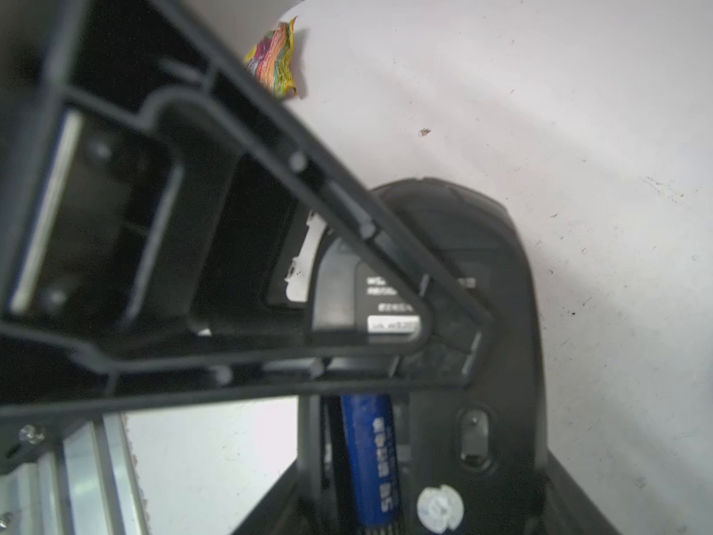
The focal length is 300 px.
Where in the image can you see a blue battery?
[373, 454]

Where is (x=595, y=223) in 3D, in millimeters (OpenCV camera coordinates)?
(168, -29, 195)

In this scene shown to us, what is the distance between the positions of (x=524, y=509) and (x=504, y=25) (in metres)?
0.412

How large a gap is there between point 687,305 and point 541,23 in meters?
0.298

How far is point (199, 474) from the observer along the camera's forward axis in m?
0.200

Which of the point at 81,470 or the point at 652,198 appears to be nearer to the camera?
the point at 652,198

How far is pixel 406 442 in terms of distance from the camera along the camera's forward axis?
0.069m

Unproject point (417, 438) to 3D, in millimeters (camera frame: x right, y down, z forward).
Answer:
(14, 37, 66)

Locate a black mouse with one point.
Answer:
(472, 241)

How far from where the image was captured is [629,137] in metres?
0.217

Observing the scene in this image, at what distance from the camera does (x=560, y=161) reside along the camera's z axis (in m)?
0.223

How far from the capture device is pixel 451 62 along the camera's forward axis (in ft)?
1.023

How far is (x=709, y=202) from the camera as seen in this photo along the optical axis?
18.0cm

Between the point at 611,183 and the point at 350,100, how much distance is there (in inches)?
9.89

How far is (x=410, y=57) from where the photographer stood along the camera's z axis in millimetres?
333

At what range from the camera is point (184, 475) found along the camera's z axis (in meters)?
0.202

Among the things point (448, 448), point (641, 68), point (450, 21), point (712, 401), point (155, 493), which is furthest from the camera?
point (450, 21)

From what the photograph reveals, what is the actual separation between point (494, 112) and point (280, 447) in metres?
0.303

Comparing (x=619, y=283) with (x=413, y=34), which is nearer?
(x=619, y=283)
